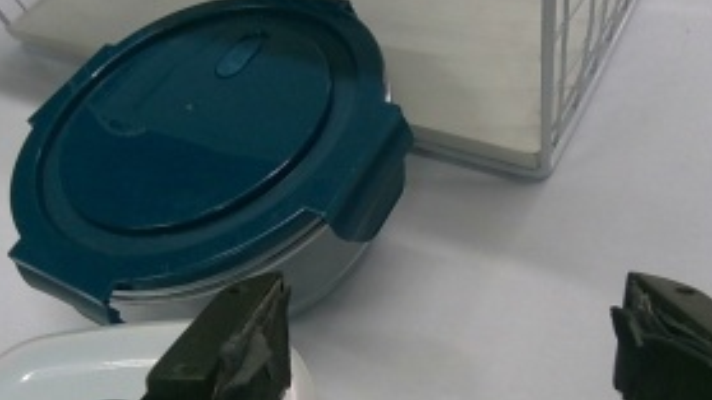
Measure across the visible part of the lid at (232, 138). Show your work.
Real span ≈ 14.2 cm
Endpoints: (15, 208), (384, 90)
Apparent span = sqrt((384 - 15)^2 + (208 - 90)^2) = 387 px
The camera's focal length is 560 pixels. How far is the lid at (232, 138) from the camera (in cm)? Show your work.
Distance from the camera = focal length * real span / apparent span = 560 * 14.2 / 387 = 20.5 cm
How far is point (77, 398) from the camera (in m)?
0.17
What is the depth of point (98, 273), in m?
0.18
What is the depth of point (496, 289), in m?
0.23
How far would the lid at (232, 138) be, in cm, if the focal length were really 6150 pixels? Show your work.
Distance from the camera = focal length * real span / apparent span = 6150 * 14.2 / 387 = 225.7 cm
